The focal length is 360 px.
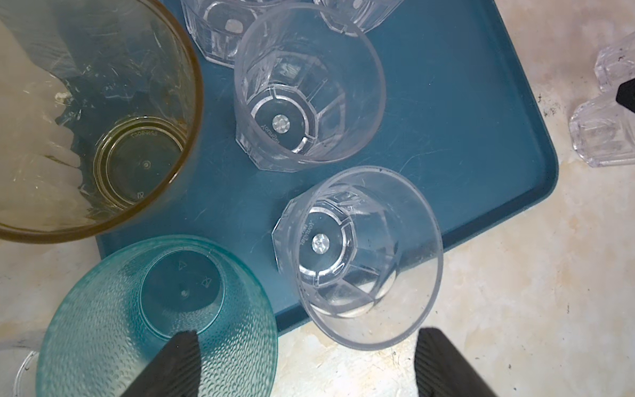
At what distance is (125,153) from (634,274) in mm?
475

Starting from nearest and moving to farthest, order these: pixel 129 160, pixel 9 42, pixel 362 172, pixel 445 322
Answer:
pixel 9 42, pixel 362 172, pixel 129 160, pixel 445 322

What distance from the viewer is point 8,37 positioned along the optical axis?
109 mm

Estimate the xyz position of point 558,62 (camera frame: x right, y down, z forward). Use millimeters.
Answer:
(257, -138, 381)

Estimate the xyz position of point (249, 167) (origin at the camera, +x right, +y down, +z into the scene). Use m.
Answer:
(-0.050, -0.023, 0.257)

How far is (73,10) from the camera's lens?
0.379 ft

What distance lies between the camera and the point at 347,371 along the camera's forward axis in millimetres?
274

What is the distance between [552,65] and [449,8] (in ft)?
0.439

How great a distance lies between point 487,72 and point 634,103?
0.112 meters

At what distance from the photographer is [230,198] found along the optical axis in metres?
0.252

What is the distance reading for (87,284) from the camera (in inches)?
4.81

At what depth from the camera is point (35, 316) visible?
21.3 cm

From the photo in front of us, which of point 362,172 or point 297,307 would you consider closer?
point 362,172

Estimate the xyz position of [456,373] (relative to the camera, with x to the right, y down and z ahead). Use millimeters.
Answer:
(29, 34, 82)

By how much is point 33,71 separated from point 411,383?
0.297 meters

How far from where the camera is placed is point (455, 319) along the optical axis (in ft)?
1.011

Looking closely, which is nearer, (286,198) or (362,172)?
(362,172)

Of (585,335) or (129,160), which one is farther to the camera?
(585,335)

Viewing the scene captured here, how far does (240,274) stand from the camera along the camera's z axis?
0.481ft

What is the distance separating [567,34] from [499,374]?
1.104 feet

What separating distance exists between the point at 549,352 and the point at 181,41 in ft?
1.219

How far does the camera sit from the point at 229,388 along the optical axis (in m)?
0.169

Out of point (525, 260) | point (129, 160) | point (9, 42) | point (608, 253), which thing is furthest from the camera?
point (608, 253)
